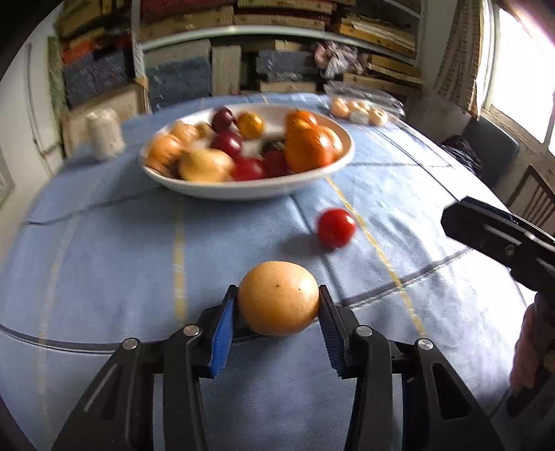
Input: the pale orange fruit, width
(in inches) Tell me briefly.
Output: Maybe 1.7 in.
Input: is the red tomato thinner than 0.6 in across
(Y/N)
Output: N
Input: Of the pale orange fruit and the white oval bowl, which sits deeper in the scene? Tell me briefly.
Output: Probably the white oval bowl.
Input: how far apart the blue checked tablecloth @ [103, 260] and the red tomato @ [335, 227]
(in inches) Tell me briefly.
Output: Straight line: 7.9 in.
